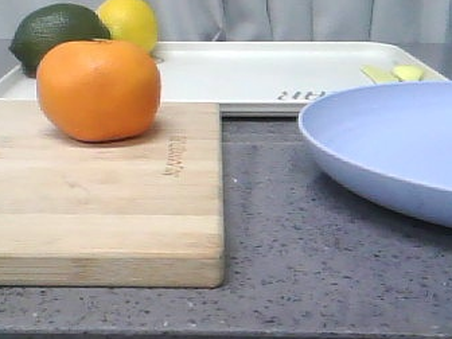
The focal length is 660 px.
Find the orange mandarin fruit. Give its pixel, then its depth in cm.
(86, 89), 36.7 cm
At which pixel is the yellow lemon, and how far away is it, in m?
(127, 18), 0.644 m
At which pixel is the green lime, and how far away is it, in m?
(46, 26), 0.589 m
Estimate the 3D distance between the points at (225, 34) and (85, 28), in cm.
27.6
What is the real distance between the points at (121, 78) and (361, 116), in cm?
17.5
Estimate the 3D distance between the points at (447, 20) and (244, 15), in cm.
25.7
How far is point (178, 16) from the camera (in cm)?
85.2
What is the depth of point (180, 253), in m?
0.269
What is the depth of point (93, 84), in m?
0.367
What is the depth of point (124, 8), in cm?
64.8
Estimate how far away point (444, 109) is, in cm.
47.2
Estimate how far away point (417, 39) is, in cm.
84.0
